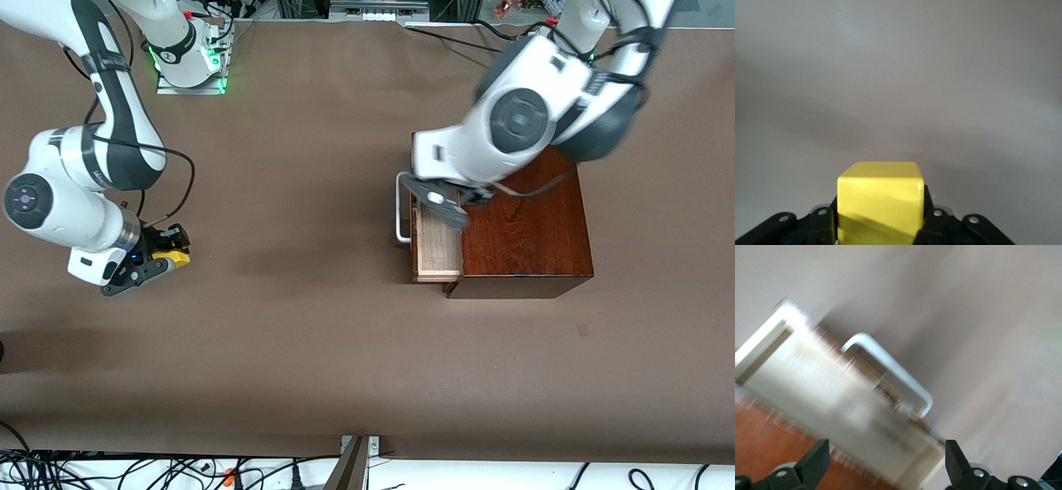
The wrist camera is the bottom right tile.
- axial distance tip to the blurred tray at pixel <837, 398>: 11.8 centimetres
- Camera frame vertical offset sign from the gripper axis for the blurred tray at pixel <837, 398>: up
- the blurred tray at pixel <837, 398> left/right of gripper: left
